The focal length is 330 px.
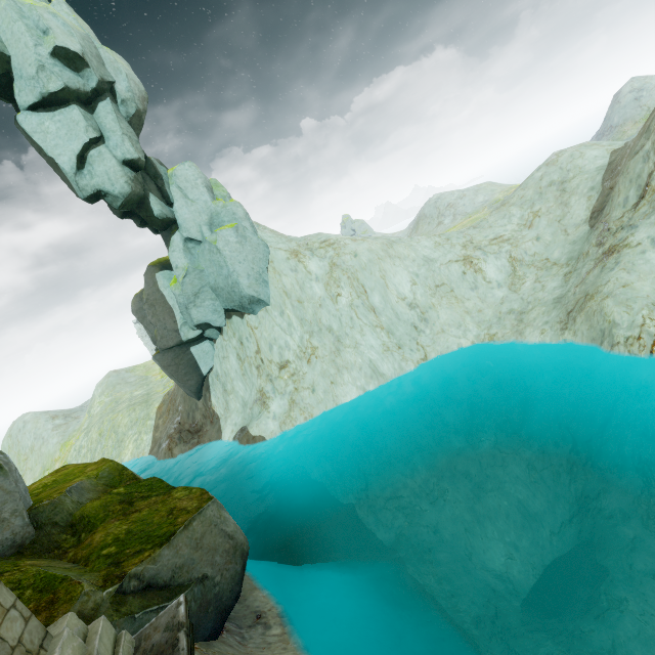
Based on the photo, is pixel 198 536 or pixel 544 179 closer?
pixel 198 536

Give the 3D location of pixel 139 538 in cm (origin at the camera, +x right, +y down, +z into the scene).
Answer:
(-482, 542, 841)

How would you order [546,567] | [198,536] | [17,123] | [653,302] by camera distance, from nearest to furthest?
[198,536]
[653,302]
[546,567]
[17,123]

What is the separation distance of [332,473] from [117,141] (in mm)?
23312

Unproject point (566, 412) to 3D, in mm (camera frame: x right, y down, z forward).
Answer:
(11447, 4093, 15688)

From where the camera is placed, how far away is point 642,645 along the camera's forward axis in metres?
9.84

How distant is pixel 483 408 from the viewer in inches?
750

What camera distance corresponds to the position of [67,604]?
6344 millimetres

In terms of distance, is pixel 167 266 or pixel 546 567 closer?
pixel 546 567

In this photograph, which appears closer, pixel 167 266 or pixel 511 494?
pixel 511 494

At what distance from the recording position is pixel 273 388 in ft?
77.7

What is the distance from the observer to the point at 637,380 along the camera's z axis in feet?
42.9

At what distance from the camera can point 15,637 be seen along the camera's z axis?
150 inches

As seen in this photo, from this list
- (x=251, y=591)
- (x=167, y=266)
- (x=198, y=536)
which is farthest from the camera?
(x=167, y=266)

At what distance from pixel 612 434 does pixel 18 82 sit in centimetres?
3297

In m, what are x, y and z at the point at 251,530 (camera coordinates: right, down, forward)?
(-4.64, 12.36, 19.92)

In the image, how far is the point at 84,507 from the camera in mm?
9797

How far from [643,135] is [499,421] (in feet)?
51.0

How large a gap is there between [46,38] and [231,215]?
482 inches

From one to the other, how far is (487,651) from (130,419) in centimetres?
3763

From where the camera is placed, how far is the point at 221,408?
88.5ft

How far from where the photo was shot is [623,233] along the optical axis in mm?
15312

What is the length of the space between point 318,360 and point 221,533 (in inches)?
553
